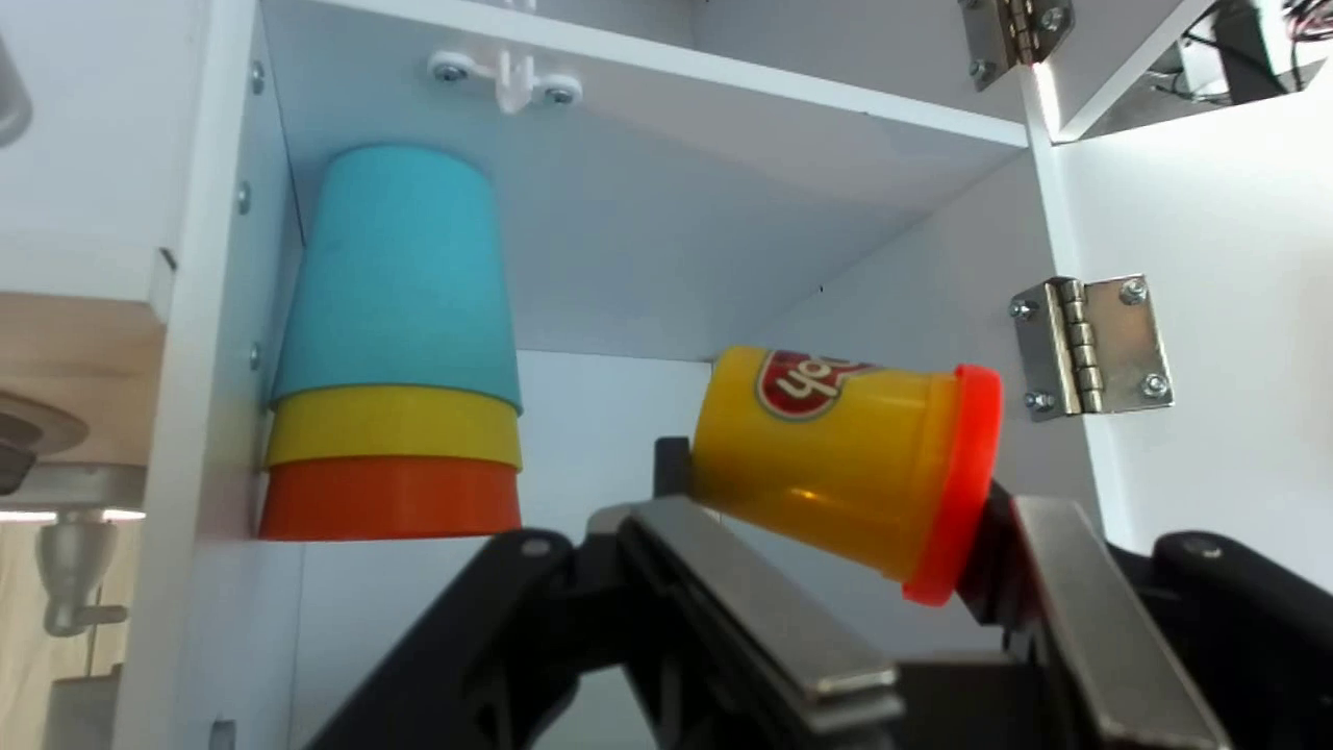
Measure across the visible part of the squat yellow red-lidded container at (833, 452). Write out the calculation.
Physical span ≈ 5.7 cm
Opposite edges: (699, 413), (986, 495)
Span in the image = √((986 - 699)² + (495 - 413)²) = 298 px
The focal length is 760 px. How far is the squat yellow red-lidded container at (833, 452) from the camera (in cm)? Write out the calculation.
Depth = focal length × physical span / span in the image = 760 × 5.7 / 298 = 14.5 cm
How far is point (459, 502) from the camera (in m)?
0.214
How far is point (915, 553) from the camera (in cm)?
13.6
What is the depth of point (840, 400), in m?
0.149
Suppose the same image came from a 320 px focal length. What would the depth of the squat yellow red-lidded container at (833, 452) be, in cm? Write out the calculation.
Depth = focal length × physical span / span in the image = 320 × 5.7 / 298 = 6.1 cm
